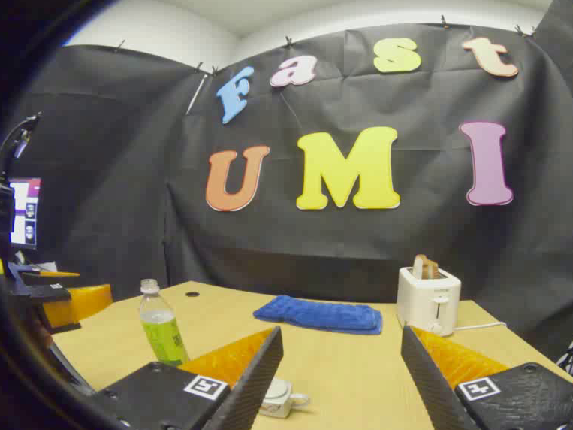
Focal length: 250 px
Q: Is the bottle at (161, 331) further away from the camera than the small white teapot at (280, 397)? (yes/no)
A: Yes
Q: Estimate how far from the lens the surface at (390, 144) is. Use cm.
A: Its depth is about 71.7 cm.
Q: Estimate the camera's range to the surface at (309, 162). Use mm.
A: Somewhere near 864 mm.
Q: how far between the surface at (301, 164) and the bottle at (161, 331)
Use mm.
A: It comes to 748 mm.
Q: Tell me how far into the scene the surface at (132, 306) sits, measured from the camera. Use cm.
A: Around 68.9 cm.
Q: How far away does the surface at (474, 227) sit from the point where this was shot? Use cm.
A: I'd say 56.2 cm.
